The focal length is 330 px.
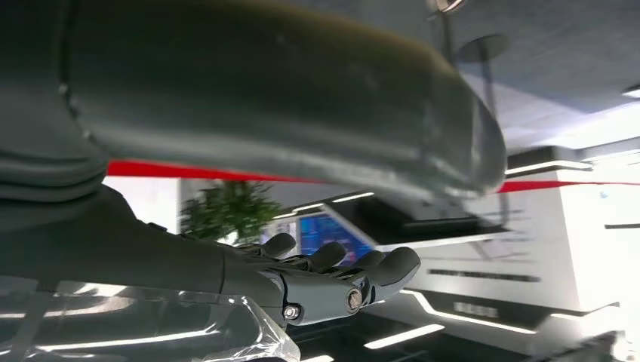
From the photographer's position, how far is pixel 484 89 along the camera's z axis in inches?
97.10

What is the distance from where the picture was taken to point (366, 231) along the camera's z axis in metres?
0.834

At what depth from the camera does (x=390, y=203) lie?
0.949m
